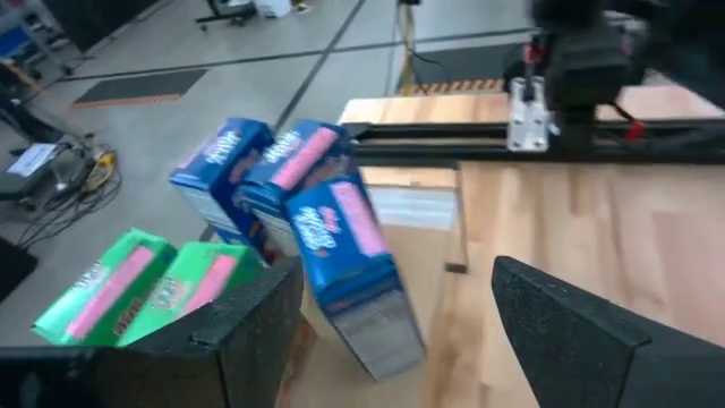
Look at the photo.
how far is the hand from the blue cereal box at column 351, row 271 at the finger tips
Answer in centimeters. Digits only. 6.1
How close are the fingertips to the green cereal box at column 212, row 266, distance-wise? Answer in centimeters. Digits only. 12.2
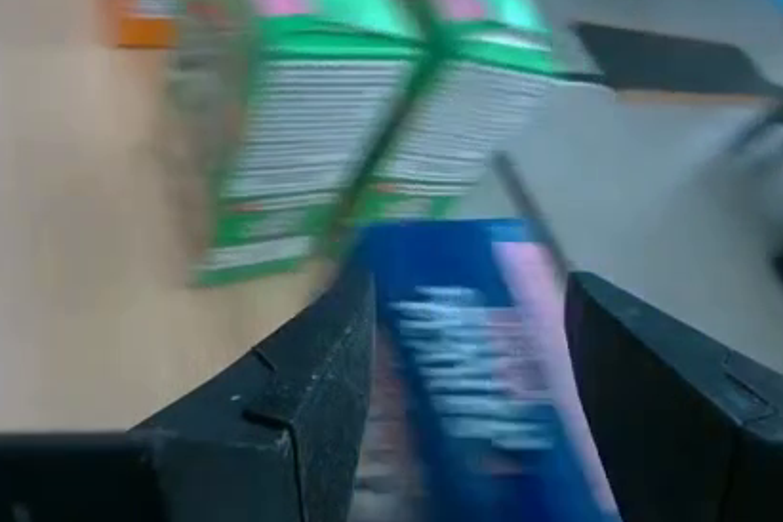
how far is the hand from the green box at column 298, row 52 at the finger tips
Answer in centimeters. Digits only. 7.7
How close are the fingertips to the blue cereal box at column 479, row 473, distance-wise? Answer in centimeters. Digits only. 2.7
